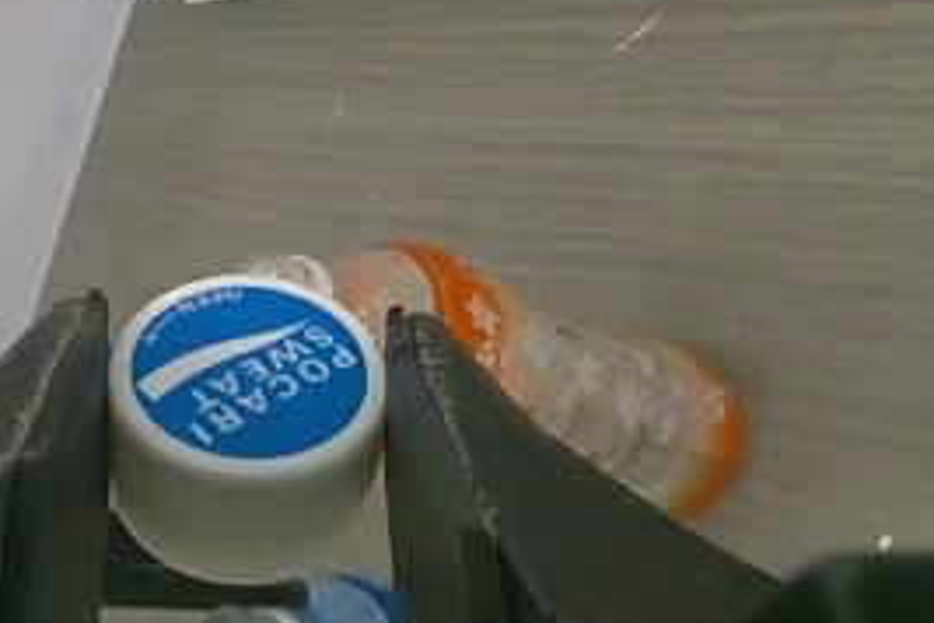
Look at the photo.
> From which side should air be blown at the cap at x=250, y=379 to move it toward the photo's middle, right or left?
left
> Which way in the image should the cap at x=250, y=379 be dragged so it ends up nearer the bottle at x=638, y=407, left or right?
right
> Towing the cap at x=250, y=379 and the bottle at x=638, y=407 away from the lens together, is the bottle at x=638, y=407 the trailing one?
no
